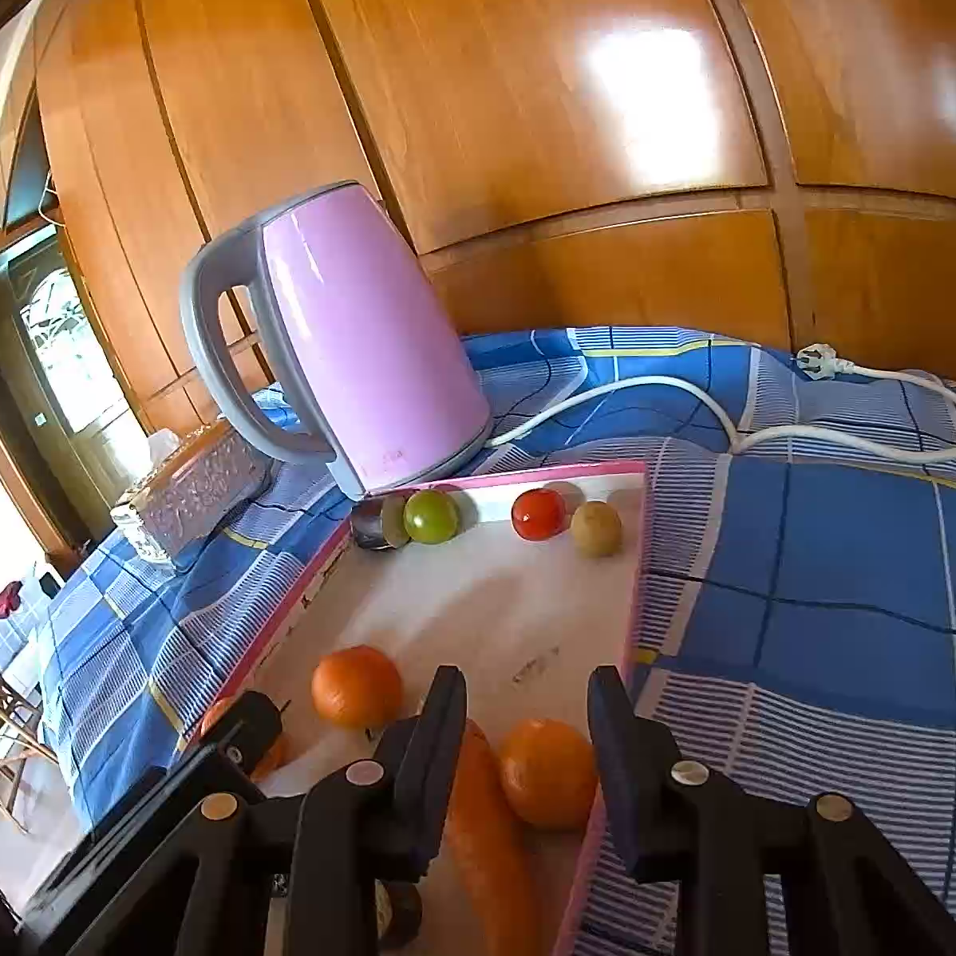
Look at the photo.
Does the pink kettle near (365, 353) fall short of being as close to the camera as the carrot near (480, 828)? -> yes
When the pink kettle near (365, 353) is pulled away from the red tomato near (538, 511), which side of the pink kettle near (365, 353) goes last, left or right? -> right
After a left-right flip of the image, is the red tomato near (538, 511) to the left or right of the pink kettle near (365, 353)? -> left
